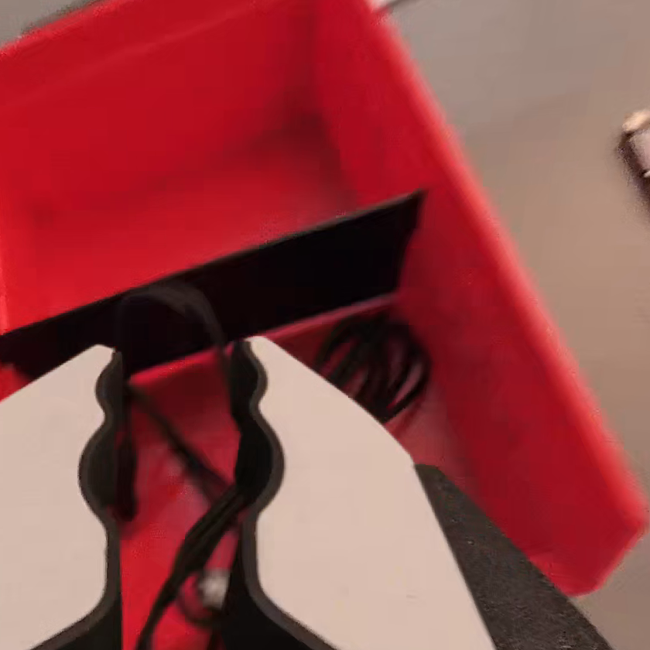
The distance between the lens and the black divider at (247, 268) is 0.265 m.
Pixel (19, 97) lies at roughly 0.311 m from the camera.
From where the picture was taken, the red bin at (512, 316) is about 0.218 m away.
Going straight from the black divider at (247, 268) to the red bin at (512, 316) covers 0.105 m.
